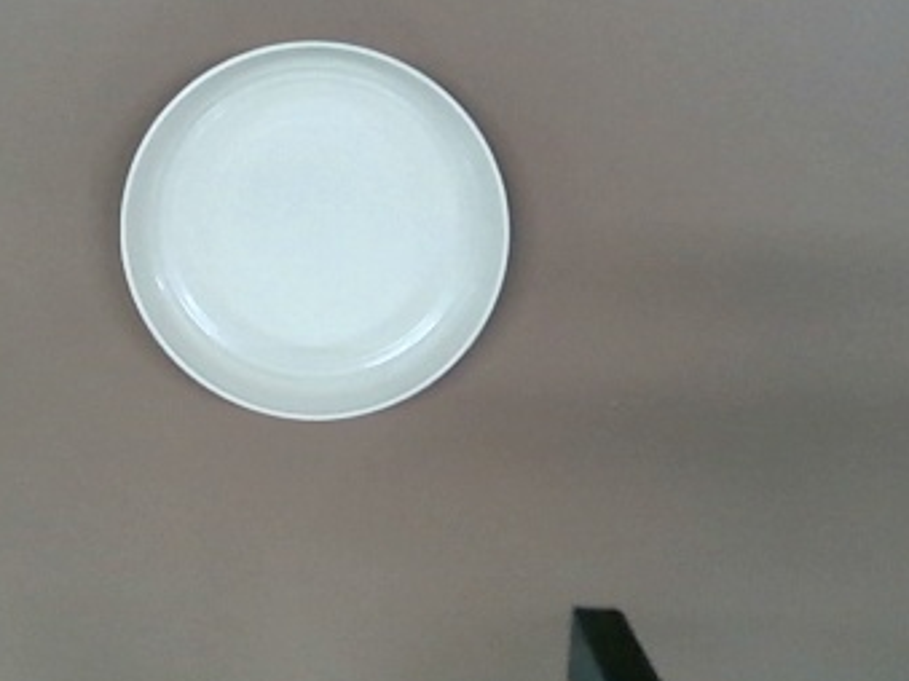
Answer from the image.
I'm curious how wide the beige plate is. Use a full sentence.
In reality, the beige plate is 20.0 centimetres wide.

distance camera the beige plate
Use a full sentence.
The beige plate sits 55.0 centimetres from the camera.

